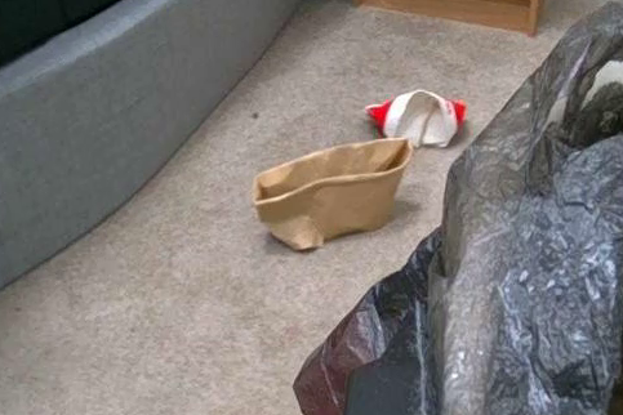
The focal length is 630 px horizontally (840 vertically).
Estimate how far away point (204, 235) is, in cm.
74.2
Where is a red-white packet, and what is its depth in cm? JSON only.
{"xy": [417, 114], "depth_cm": 85.1}
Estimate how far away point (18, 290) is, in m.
0.666
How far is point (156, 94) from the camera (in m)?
0.762
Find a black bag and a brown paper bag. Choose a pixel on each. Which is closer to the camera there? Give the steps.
Black bag: at (613, 258), depth: about 13.3 cm
Brown paper bag: at (329, 195), depth: about 73.0 cm
Comparison: 13.3 < 73.0
Closer to the camera: black bag
